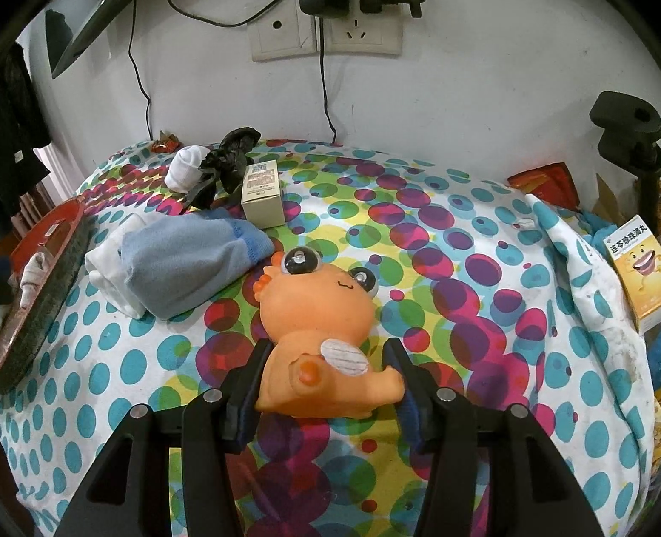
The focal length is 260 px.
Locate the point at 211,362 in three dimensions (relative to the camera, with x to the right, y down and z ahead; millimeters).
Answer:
(-64, 50, 124)

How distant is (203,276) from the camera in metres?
0.14

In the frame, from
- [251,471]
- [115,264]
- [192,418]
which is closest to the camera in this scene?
[192,418]

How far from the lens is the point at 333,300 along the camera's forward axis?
0.324ft

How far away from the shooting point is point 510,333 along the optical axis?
0.12 m

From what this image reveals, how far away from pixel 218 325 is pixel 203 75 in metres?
0.34

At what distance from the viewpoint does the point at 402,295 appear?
0.479 ft

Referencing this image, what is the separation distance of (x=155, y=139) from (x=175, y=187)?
28.6cm

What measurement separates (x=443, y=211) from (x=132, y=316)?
0.25 metres

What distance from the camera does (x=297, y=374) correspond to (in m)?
0.07

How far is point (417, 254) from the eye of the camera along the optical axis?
0.543ft

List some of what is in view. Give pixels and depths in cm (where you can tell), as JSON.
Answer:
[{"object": "orange rubber toy", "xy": [315, 312], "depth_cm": 9.6}, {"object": "black crumpled bag", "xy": [231, 160], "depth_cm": 18.3}, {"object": "small beige box", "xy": [263, 193], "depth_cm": 17.5}, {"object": "white roll", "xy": [112, 265], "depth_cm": 11.8}, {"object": "balled white sock", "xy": [186, 166], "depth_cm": 21.8}, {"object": "double socket plate", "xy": [376, 38]}]

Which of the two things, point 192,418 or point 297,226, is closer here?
point 192,418

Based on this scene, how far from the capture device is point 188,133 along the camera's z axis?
34.8cm

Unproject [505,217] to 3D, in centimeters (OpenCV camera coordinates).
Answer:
(15.2, -4.6, 18.9)

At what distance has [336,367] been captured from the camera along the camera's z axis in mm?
77

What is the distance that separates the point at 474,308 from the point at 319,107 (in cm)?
25.8

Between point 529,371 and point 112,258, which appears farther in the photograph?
point 112,258
